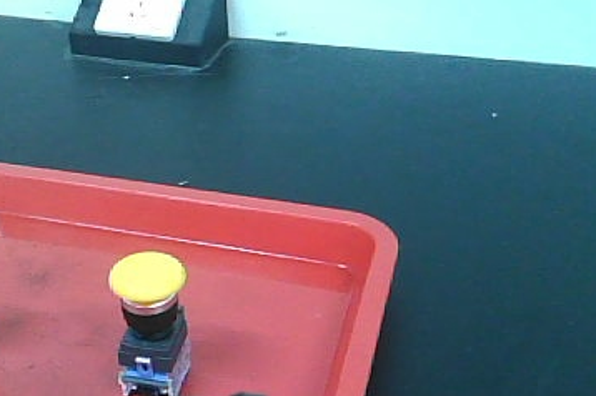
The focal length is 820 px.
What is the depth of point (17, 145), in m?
0.700
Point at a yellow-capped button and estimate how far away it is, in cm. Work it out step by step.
Position in the image: (145, 278)
Edges: (109, 277), (185, 277)
Size in the image = 185 - 109 = 76 px
Physical size ≈ 3.8 cm
Depth = focal length · physical size / size in the image = 820 · 3.8 / 76 = 41.0 cm
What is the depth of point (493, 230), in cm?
57.4
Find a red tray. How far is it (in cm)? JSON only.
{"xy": [287, 292], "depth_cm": 52.3}
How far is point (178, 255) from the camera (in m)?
0.558
